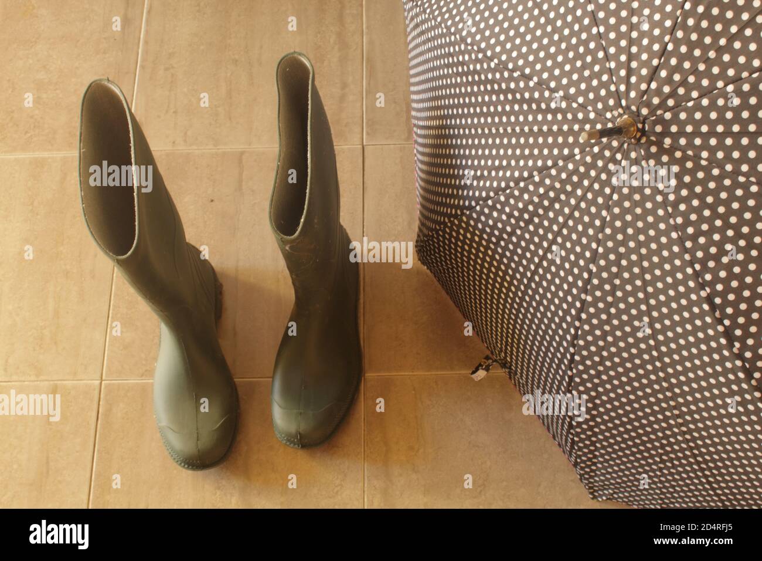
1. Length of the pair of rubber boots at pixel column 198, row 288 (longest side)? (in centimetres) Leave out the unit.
41.4
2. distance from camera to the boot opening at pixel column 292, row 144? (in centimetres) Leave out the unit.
85.6
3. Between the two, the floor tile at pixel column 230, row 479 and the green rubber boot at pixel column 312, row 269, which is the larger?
green rubber boot
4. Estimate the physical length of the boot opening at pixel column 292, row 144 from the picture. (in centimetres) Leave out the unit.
17.6
